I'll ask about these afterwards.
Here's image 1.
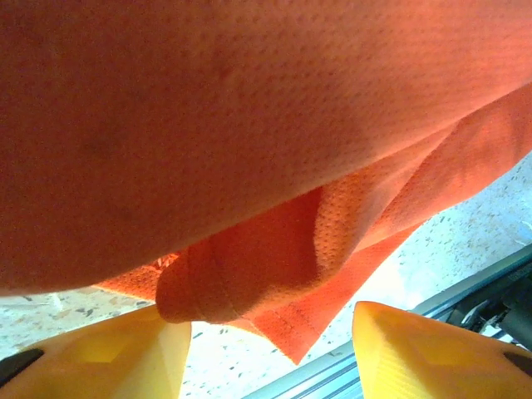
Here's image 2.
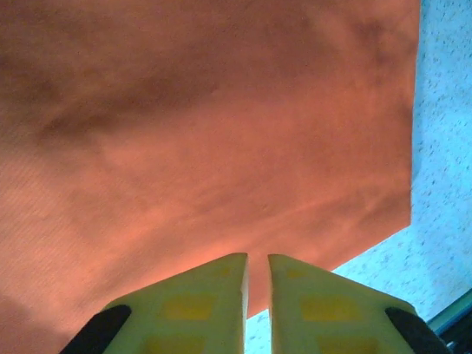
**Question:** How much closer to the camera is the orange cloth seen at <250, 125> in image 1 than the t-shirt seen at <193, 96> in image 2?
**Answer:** 95mm

